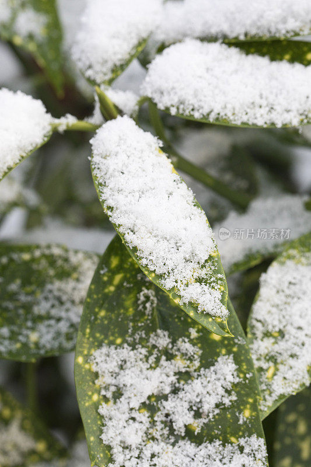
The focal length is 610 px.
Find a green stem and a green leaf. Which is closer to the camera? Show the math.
Green stem: at (194, 168), depth: about 30.8 cm
Green leaf: at (142, 257), depth: about 20.6 cm
Depths: 20.6 < 30.8
Closer: green leaf
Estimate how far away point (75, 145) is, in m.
0.426
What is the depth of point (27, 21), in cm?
32.2
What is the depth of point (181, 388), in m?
0.234
